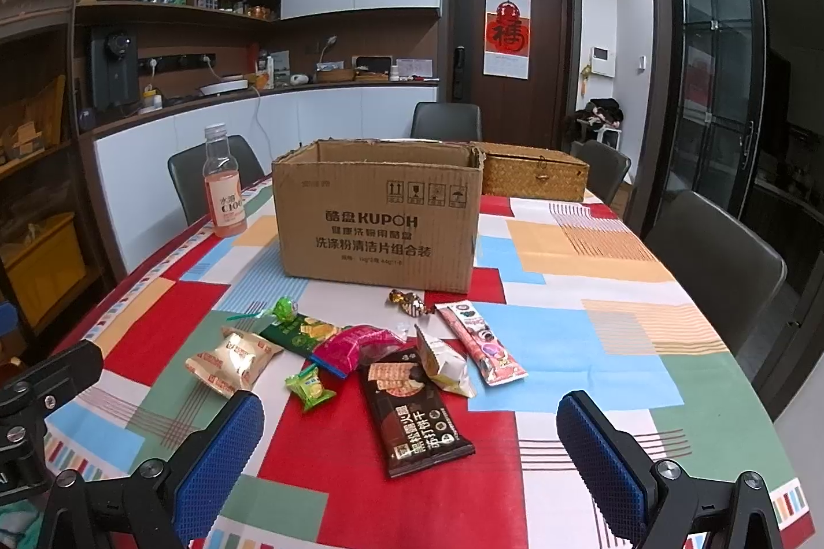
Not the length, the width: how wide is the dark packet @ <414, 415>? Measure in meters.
Probably around 0.056 m.

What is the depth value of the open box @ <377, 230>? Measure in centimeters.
About 38.5 cm from the camera.

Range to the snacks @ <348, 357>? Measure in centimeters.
Around 27.1 cm.

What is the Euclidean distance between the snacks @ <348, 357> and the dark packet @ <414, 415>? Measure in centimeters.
Somewhere around 6.8 cm.

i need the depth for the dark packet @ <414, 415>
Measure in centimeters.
Its depth is about 25.4 cm.

